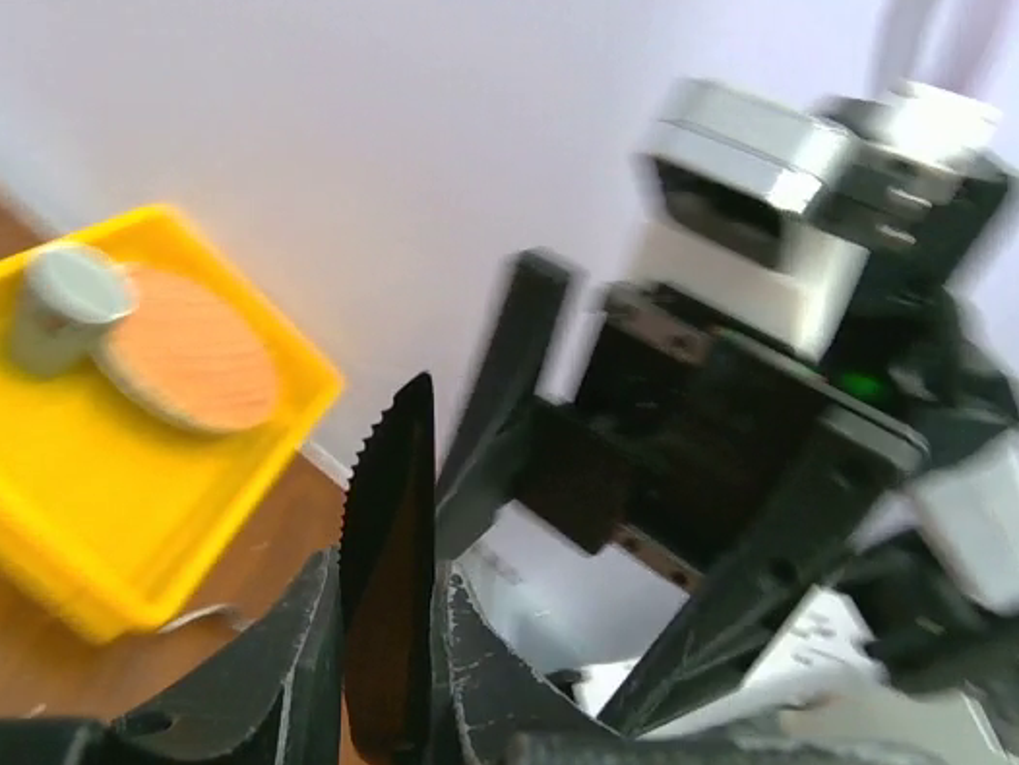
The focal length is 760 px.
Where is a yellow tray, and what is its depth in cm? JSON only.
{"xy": [105, 508], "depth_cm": 53.2}
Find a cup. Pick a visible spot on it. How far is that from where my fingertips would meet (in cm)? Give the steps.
Where the fingertips would meet: at (389, 570), depth ≈ 14.8 cm
Cup: at (76, 295), depth ≈ 51.4 cm
Ahead = object depth - fingertip depth = 51.4 - 14.8 = 36.6 cm
Right of the fingertips ≈ -23.5 cm
Down from the fingertips ≈ -12.8 cm
Distance = √(ahead² + right² + down²) = √(36.6² + (-23.5)² + (-12.8)²) = 45.3 cm
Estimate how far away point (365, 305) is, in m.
0.741
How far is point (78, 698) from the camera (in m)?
0.445
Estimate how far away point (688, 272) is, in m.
0.225
